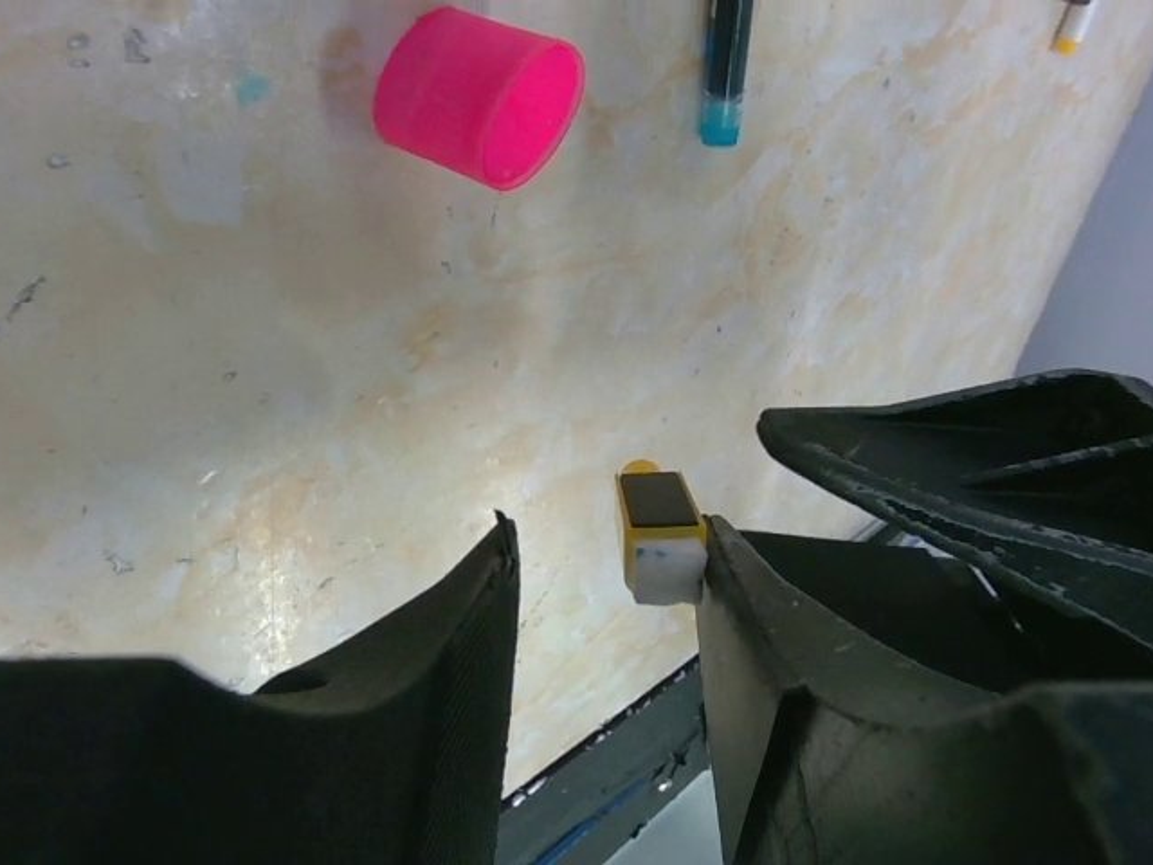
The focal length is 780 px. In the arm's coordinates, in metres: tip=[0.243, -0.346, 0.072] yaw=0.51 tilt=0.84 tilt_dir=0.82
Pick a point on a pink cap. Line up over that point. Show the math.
Pink cap: pixel (480, 85)
Where the gripper would land: (435, 414)
Offset right in the image: about 0.000 m
Offset up in the image: about 0.077 m
Image right, in the arm's axes = (cos(yaw), sin(yaw)) = (cos(0.51), sin(0.51)) = (0.873, 0.488)
Image up, in the arm's axes = (-sin(yaw), cos(yaw)) = (-0.488, 0.873)
Move = offset right * image right + offset up * image up = 0.000 * (0.873, 0.488) + 0.077 * (-0.488, 0.873) = (-0.038, 0.067) m
Goal = tip + move = (0.243, -0.346) + (-0.038, 0.067) = (0.205, -0.279) m
Length of the move = sqrt((-0.038)^2 + 0.067^2) = 0.077 m
Lined up before moving (within 0.02 m)? 0.077 >= 0.02, so no
